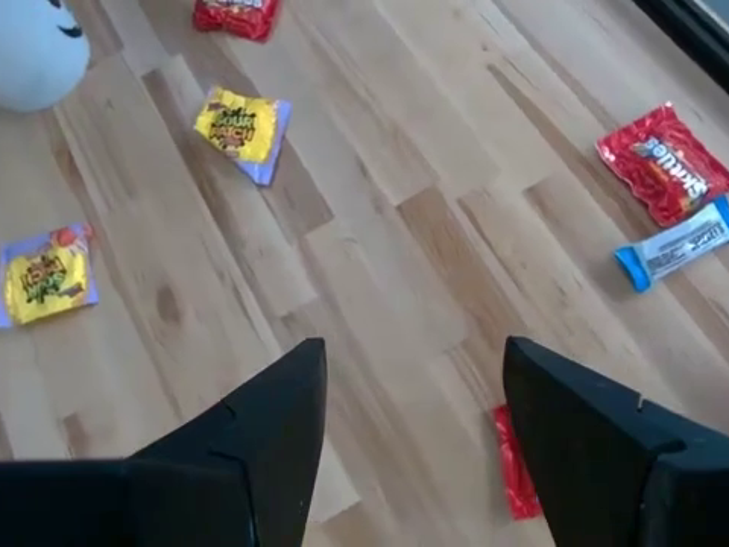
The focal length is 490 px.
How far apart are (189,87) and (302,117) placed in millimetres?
117

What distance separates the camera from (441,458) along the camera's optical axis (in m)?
0.340

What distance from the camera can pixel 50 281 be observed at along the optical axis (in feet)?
1.343

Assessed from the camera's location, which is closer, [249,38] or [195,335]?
[195,335]

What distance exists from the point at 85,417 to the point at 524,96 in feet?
1.431

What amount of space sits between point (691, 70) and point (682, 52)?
0.019 m

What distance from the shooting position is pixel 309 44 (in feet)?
1.487

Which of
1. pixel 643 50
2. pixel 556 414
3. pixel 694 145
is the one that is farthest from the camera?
pixel 643 50

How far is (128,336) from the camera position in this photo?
1.303 feet

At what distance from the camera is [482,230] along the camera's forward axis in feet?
1.253

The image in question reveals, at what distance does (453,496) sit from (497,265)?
16.8 cm

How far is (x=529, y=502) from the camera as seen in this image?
32.1cm

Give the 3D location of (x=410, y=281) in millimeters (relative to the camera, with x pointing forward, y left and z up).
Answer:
(378, -36, -6)

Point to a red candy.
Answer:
(518,465)

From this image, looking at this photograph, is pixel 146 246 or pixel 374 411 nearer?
pixel 374 411

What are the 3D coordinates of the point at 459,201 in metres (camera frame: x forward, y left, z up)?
(0.391, -0.076, 0.057)

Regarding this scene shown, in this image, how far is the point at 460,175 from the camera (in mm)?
397

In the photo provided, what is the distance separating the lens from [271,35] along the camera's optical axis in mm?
462
